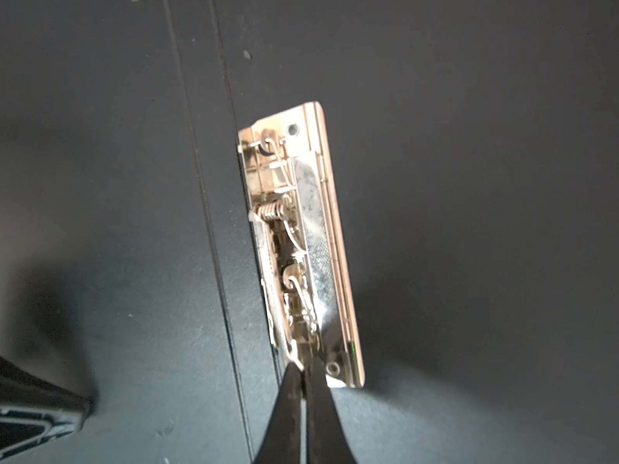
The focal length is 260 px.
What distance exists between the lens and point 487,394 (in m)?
0.09

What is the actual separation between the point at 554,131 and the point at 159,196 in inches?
5.66

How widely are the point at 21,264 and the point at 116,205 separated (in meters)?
0.08

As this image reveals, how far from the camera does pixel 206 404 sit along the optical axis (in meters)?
0.12

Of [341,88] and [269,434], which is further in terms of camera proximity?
[341,88]

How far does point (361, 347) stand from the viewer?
0.322 ft

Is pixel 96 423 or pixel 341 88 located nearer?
pixel 341 88

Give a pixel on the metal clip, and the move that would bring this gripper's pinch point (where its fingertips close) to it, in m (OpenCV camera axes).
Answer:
[306,241], offset (0.004, -0.046, 0.001)

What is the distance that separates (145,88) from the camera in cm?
10.8

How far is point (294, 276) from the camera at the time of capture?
0.10 meters

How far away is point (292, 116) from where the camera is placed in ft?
0.31

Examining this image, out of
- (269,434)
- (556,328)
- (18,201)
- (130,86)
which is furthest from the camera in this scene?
(18,201)

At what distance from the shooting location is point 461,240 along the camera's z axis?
0.09 metres

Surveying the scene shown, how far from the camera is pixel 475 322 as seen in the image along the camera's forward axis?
0.297 ft

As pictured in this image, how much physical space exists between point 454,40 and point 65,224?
184 millimetres

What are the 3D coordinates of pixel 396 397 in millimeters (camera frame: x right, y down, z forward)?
(32, 58, 99)

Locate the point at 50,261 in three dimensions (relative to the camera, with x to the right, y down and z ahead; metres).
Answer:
(-0.138, 0.015, 0.133)
